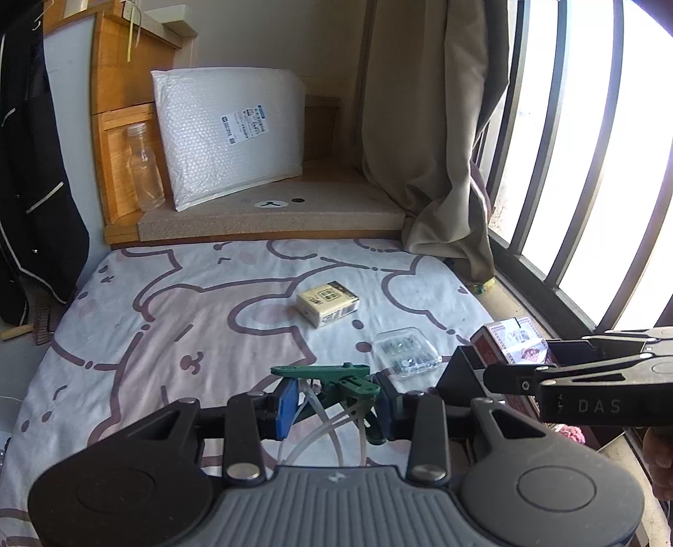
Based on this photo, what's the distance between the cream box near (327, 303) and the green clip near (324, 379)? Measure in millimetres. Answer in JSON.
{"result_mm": 287}
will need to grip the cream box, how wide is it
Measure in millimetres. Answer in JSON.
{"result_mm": 79}
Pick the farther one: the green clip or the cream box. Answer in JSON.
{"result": "cream box"}
